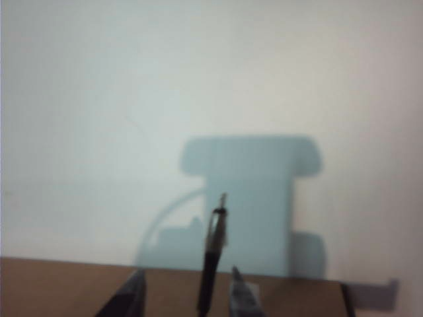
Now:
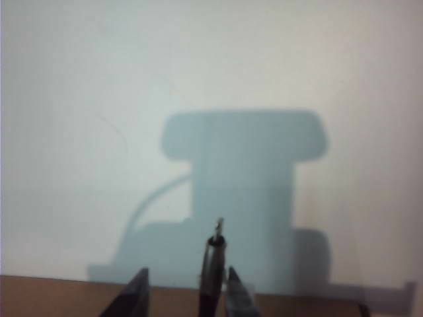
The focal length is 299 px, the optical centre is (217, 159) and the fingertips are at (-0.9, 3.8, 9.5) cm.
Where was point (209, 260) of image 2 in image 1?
[214, 224]
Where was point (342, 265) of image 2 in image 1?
[334, 260]
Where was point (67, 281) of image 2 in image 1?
[91, 265]
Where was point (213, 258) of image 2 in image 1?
[218, 222]
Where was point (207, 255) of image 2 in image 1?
[212, 221]
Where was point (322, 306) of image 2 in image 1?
[311, 287]
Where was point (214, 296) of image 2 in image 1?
[216, 253]
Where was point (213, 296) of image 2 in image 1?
[215, 253]
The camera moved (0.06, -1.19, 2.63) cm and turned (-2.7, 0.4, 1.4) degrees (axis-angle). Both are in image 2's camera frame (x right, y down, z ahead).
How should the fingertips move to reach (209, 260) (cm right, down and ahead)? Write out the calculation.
Same point in image 1: (214, 224)
Lens distortion: small
With the camera's turn undone = (214, 224) rotated by (2.7, -0.4, -1.4) degrees = (213, 209)
Disparity in y = 209 - 260 = -51 px
Pixels from centre = 209 - 159 = 50 px
Depth = (focal length · move down - pixels from centre · move ahead) / disparity = (299 · (-1.19) - 50 · 2.63) / (-51) = (-355.81 - 131.5) / (-51) = -487.31 / (-51) = 9.6 cm
Right of the camera = (x - centre x) · depth / focal length = (209 - 217) · 9.6 / 299 = -0.3 cm
Down from the camera = (y - centre y) · depth / focal length = (260 - 159) · 9.6 / 299 = 3.2 cm
Offset = (right, down, depth) - fingertips = (-0.3, 3.2, 9.6) - (-0.9, 3.8, 9.5) = (0.6, -0.6, 0.1) cm
Between the fingers? yes
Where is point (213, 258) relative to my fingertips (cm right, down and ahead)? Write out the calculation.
Same point in image 1: (218, 222)
Lens distortion: small
With the camera's turn undone = (218, 222) rotated by (2.7, -0.4, -1.4) degrees = (217, 207)
Disparity in y = 207 - 258 = -51 px
Pixels from centre = 207 - 159 = 48 px
Depth = (focal length · move down - pixels from centre · move ahead) / disparity = (299 · (-1.19) - 48 · 2.63) / (-51) = (-355.81 - 126.24) / (-51) = -482.05 / (-51) = 9.5 cm
Right of the camera = (x - centre x) · depth / focal length = (213 - 217) · 9.5 / 299 = -0.1 cm
Down from the camera = (y - centre y) · depth / focal length = (258 - 159) · 9.5 / 299 = 3.1 cm
Offset = (right, down, depth) - fingertips = (-0.1, 3.1, 9.5) - (-0.9, 3.8, 9.5) = (0.8, -0.7, 0.0) cm
Between the fingers? yes
